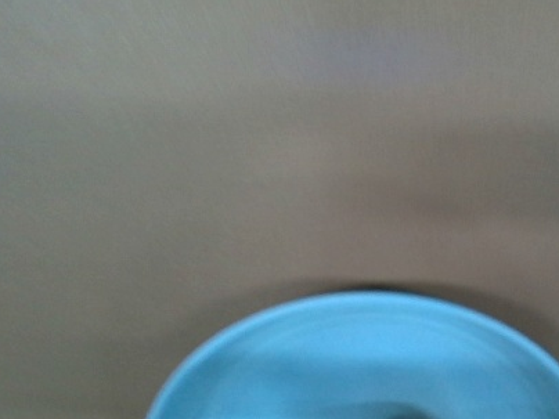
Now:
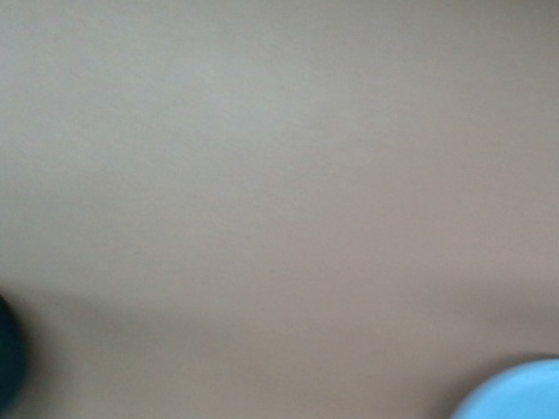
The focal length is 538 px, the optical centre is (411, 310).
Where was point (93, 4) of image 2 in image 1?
out of view
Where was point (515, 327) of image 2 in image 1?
[236, 239]
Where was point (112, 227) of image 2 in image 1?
out of view
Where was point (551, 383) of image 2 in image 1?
[337, 347]
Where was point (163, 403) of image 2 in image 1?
out of view
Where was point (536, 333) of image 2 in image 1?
[284, 248]
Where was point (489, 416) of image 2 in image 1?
out of view
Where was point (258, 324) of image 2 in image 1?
out of view
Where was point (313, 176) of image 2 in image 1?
out of view
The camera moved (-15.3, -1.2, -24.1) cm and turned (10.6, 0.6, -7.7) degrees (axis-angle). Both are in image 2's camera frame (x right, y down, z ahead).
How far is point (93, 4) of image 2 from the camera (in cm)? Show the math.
Match in image 1: out of view, so can't triangulate
Depth ≈ 40.4 cm
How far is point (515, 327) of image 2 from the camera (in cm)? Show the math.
Match in image 1: (236, 239)
Lens distortion: small
Corrected for the turn = (236, 239) rotated by (-10.6, -0.6, 7.7) degrees = (236, 316)
Parallax in x = 236 - 515 = -279 px
Pixels from centre = 236 - 411 = -175 px
Depth = (focal length * move right - pixels from centre * move ahead) / parallax = (538 * (-15.3) - (-175) * (-24.1)) / (-279) = (-8231.4 - 4217.5) / (-279) = -12448.9 / (-279) = 44.6 cm
